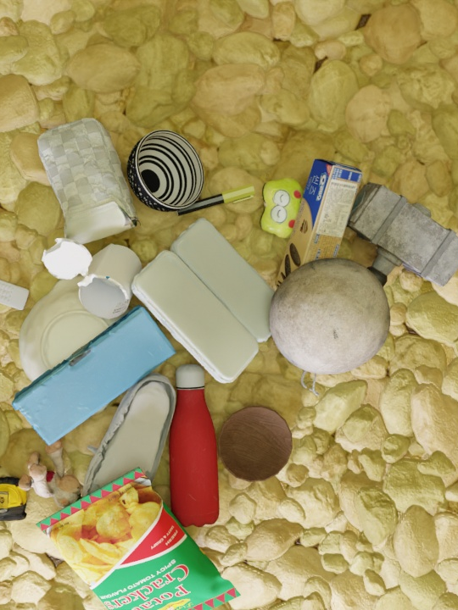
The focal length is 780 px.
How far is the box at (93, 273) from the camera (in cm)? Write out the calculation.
Opposite edges: (43, 264), (141, 264)
Physical size ≈ 14.1 cm
Size in pixels = 141 − 43 = 98 px
Depth = focal length × physical size / size in pixels = 780 × 14.1 / 98 = 112.2 cm
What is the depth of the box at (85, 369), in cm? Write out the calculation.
Opposite edges: (29, 423), (159, 328)
Physical size ≈ 23.4 cm
Size in pixels = √((159 − 29)² + (423 − 328)²) = 161 px
Depth = focal length × physical size / size in pixels = 780 × 23.4 / 161 = 113.4 cm
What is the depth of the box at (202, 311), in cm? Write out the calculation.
Opposite edges: (158, 253), (255, 356)
Physical size ≈ 20.9 cm
Size in pixels = √((255 − 158)² + (356 − 253)²) = 141 px
Depth = focal length × physical size / size in pixels = 780 × 20.9 / 141 = 115.6 cm
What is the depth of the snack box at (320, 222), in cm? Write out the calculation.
Opposite edges: (321, 159), (278, 285)
Physical size ≈ 19.7 cm
Size in pixels = √((321 − 278)² + (285 − 159)²) = 133 px
Depth = focal length × physical size / size in pixels = 780 × 19.7 / 133 = 115.5 cm
